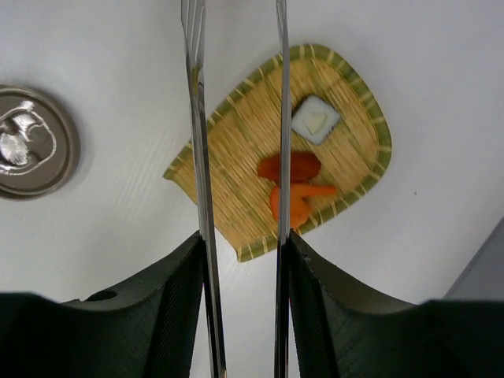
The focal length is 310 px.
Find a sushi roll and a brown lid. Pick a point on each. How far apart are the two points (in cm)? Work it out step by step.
Sushi roll: at (316, 118), depth ≈ 30.5 cm
Brown lid: at (39, 138), depth ≈ 31.4 cm
Gap in the image plane ≈ 28.2 cm
Depth gap = 31.4 - 30.5 = 0.9 cm
Total distance = √(gap in the image plane² + depth gap²) = √(28.2² + 0.9²) = 28.2 cm
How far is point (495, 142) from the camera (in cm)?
35.9
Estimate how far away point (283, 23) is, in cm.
31.0
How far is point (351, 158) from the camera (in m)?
0.33
